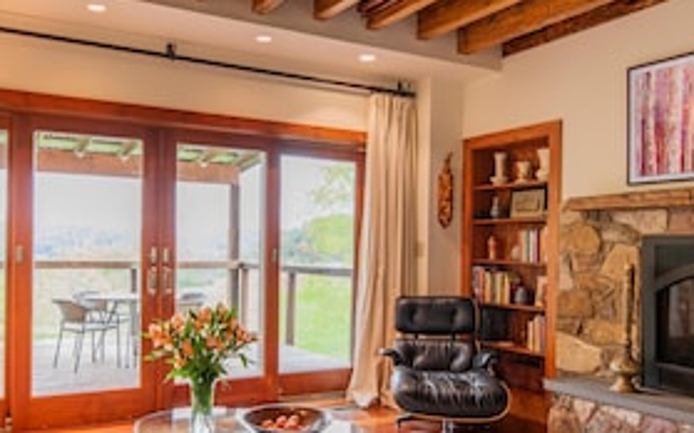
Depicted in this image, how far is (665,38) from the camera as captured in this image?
3928 millimetres

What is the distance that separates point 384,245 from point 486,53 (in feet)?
5.11

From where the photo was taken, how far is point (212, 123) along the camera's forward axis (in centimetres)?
434

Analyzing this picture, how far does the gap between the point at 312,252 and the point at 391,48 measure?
1.56 metres

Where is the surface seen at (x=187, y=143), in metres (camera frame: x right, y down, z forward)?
(-1.12, -0.48, 4.34)

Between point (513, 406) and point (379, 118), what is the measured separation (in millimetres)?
2355

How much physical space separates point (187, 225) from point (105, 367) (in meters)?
1.11

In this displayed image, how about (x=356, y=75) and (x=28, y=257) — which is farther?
(x=356, y=75)

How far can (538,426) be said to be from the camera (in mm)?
4403

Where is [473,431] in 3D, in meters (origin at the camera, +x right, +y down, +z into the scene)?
(0.83, 1.45, 4.16)

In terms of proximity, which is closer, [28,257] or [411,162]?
[28,257]

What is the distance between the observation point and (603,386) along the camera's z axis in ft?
12.2

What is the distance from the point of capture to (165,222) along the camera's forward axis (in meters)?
4.21

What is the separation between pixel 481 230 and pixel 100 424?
318cm

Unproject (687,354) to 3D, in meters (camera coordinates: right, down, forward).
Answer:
(1.89, 0.80, 3.67)

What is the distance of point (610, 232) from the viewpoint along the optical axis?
404cm

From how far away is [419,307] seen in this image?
14.1 feet

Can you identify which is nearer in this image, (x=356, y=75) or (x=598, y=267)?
(x=598, y=267)

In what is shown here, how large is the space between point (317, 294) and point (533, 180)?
1778 millimetres

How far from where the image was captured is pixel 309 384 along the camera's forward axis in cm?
478

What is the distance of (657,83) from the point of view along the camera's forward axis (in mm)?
3898
